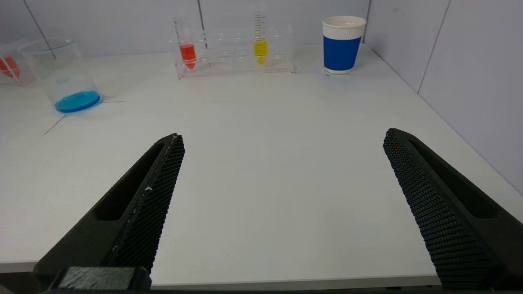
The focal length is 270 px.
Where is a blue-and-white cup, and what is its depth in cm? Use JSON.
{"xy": [344, 27], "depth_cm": 45.7}
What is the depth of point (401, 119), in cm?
39.0
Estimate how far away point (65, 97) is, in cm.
43.6
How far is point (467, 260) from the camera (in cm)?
7.2
